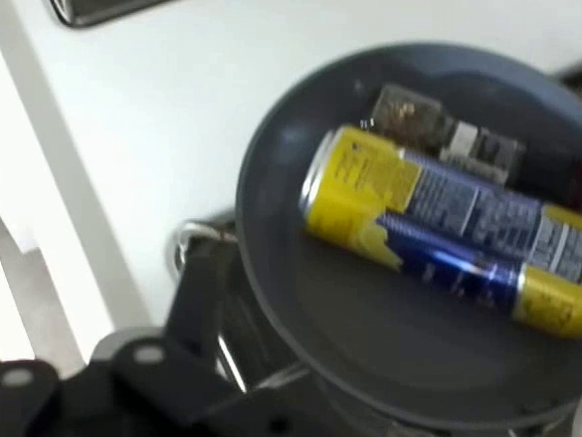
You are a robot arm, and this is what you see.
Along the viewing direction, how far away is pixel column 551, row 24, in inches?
20.6 inches.

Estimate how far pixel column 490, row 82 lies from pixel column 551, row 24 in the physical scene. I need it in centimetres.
My estimate is 13.9 centimetres.

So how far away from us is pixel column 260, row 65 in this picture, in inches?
I'd say 19.3 inches.

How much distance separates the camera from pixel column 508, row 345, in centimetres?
Roughly 37.7 centimetres.

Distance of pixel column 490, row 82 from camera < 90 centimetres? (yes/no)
yes

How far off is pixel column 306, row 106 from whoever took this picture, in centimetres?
Pixel column 306, row 106 sits about 40.8 centimetres away.

